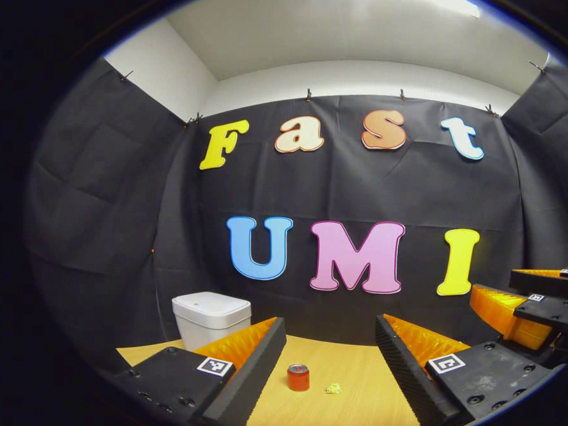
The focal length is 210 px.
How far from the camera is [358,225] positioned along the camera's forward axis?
2.394 feet

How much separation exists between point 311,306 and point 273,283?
20.4 centimetres

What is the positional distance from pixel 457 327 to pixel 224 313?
2.967 ft

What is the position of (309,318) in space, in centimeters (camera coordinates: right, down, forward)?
(8.9, 52.2, 78.3)

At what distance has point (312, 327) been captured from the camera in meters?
0.776

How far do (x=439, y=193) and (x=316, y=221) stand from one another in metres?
0.509

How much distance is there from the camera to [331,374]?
47.3 cm

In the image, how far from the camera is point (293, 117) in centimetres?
92.0

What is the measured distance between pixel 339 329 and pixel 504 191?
100.0cm

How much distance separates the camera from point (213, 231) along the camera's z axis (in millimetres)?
1011

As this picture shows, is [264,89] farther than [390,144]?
Yes

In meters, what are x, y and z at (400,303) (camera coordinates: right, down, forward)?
(0.434, 0.400, 0.623)

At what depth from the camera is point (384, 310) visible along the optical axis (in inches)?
25.47

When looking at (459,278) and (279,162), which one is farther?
(279,162)

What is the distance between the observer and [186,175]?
3.649ft

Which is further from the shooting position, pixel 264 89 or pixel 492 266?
pixel 264 89

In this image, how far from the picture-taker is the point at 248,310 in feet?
1.962
